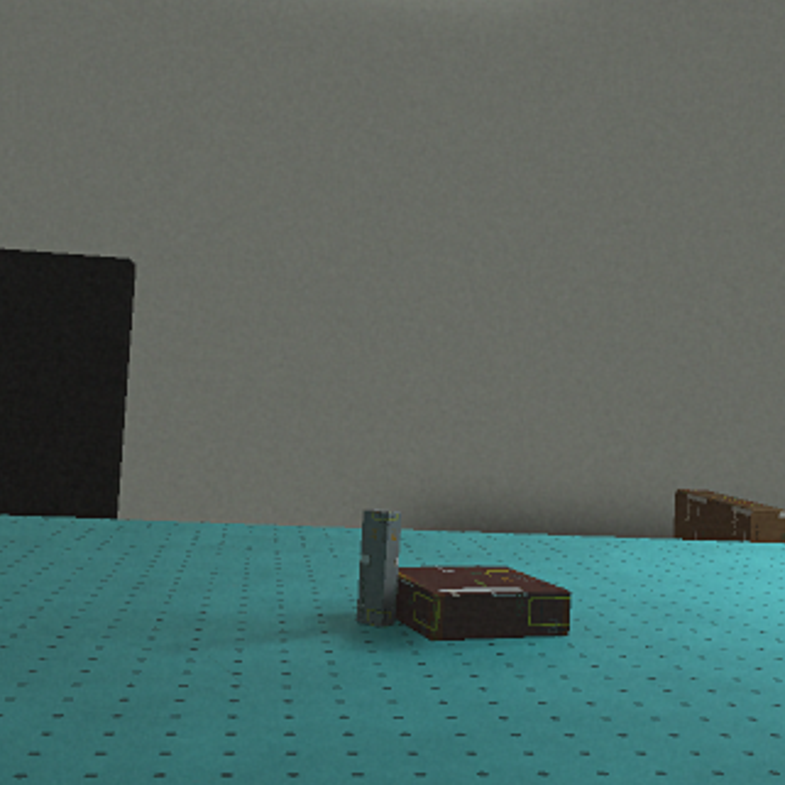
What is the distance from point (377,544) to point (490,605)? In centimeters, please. 6
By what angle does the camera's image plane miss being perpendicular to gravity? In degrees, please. 90
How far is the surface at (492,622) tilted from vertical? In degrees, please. 0
